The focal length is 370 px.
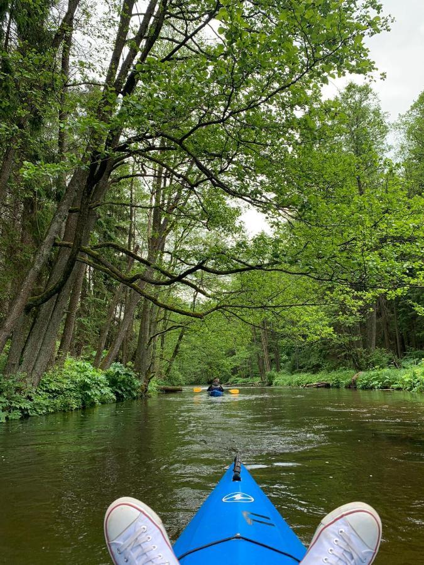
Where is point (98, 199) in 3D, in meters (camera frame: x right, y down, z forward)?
(-2.49, -1.82, 8.18)

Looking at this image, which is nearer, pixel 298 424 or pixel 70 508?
pixel 70 508

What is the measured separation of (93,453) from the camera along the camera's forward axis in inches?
208

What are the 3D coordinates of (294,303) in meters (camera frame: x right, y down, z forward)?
(1.88, 0.48, 8.48)

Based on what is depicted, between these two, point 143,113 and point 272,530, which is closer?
point 272,530

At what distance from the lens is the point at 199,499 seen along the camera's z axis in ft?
11.1

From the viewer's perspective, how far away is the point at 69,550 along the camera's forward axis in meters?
2.45

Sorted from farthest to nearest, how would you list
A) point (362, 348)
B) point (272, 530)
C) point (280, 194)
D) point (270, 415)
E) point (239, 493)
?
point (362, 348)
point (270, 415)
point (280, 194)
point (239, 493)
point (272, 530)

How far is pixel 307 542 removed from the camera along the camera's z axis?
2516mm

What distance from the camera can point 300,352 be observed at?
113 ft

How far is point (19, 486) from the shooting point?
3.78 meters

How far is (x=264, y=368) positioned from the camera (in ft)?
134

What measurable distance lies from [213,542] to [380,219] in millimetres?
6469

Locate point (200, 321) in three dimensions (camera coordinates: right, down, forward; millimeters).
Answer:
(-432, 1421, 13539)

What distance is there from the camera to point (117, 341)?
14664 mm

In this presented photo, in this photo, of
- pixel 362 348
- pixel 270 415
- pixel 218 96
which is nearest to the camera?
pixel 218 96

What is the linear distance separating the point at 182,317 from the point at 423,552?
867 inches

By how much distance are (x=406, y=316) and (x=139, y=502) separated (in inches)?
1002

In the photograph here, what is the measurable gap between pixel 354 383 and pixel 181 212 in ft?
49.7

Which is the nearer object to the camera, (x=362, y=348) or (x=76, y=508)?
(x=76, y=508)

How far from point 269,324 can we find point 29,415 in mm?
28390

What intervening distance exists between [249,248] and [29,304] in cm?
473

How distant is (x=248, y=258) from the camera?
6.59 metres
